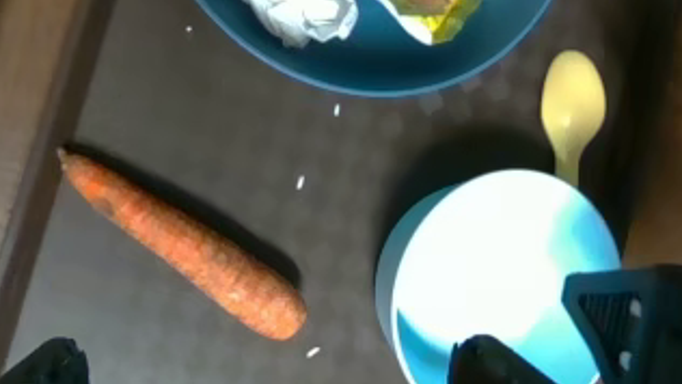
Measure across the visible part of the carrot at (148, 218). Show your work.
Actual size ≈ 12.9 cm
Endpoints: (59, 155), (300, 327)
Size in pixels = sqrt((300 - 59)^2 + (327 - 155)^2) = 296 px
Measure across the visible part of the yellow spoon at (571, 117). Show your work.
Actual size ≈ 3.4 cm
Endpoints: (542, 117), (603, 117)
Size in pixels = 603 - 542 = 61 px
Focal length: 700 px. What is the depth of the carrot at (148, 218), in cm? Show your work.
Distance = focal length * actual size / size in pixels = 700 * 12.9 / 296 = 30.5 cm
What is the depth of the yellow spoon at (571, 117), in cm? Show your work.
Distance = focal length * actual size / size in pixels = 700 * 3.4 / 61 = 39.0 cm
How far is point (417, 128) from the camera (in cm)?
35.3
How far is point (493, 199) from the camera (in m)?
0.335
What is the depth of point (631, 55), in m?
0.387
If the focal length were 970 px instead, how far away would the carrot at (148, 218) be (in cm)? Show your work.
Distance = focal length * actual size / size in pixels = 970 * 12.9 / 296 = 42.3 cm
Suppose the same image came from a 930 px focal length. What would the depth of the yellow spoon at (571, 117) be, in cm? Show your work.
Distance = focal length * actual size / size in pixels = 930 * 3.4 / 61 = 51.8 cm
